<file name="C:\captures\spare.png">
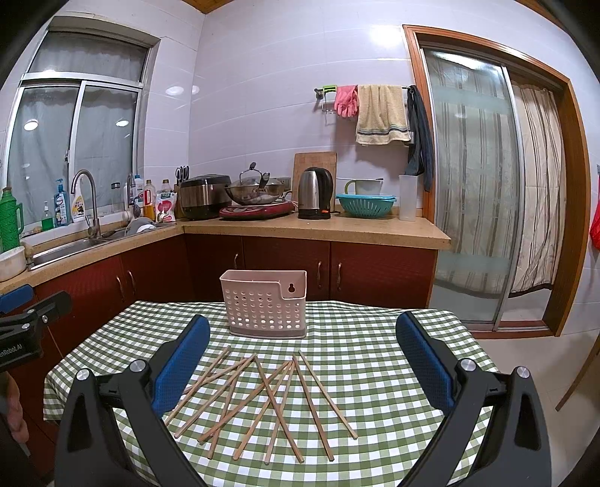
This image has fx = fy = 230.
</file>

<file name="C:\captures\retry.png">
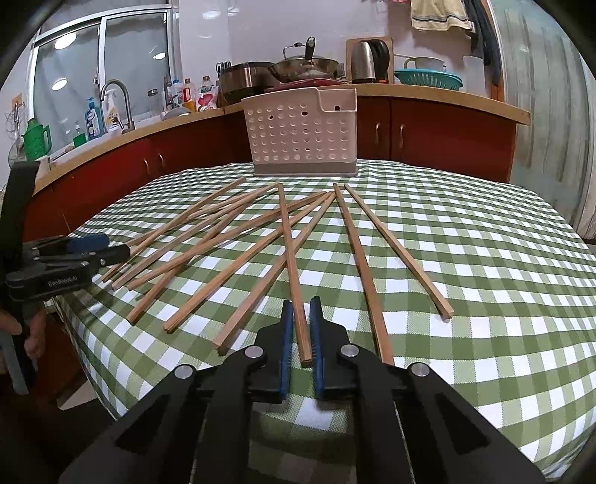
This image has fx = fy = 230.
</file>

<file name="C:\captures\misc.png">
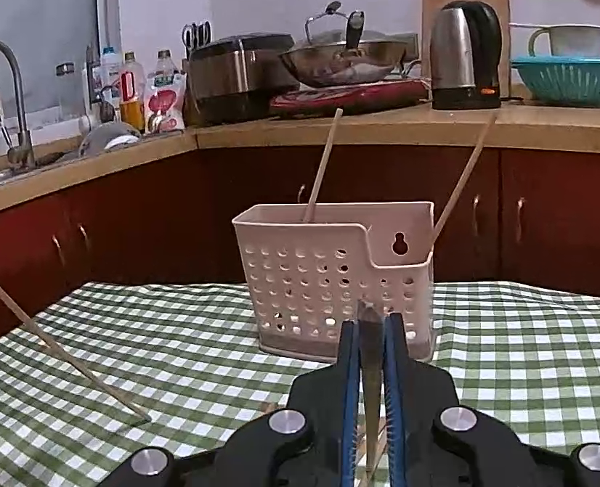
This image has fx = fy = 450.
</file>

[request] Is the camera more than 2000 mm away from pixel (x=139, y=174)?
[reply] no
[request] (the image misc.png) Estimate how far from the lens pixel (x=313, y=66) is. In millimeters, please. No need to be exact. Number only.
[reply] 1002
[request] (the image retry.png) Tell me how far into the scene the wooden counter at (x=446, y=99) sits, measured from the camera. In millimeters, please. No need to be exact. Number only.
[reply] 393
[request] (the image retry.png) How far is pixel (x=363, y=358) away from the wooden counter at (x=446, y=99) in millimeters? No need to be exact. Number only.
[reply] 637
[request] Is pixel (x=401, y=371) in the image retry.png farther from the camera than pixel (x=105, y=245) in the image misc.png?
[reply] no
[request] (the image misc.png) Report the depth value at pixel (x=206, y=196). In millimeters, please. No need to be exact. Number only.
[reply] 1119
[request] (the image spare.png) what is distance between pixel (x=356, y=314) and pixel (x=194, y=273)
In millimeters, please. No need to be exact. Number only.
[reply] 846
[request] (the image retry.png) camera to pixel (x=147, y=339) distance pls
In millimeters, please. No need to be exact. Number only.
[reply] 119
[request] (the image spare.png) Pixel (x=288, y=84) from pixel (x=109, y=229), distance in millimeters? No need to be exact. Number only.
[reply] 1435
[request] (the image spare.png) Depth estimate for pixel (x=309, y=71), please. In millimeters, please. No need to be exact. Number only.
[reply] 1130
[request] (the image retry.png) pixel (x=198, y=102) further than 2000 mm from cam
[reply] no
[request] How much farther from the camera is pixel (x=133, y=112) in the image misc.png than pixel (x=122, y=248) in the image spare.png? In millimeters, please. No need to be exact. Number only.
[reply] 593
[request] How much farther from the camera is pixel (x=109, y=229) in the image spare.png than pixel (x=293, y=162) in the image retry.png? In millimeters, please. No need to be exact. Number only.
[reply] 652
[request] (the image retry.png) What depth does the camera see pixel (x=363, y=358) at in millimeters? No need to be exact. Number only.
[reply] 73
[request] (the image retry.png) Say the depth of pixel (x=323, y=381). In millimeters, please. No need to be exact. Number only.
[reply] 66
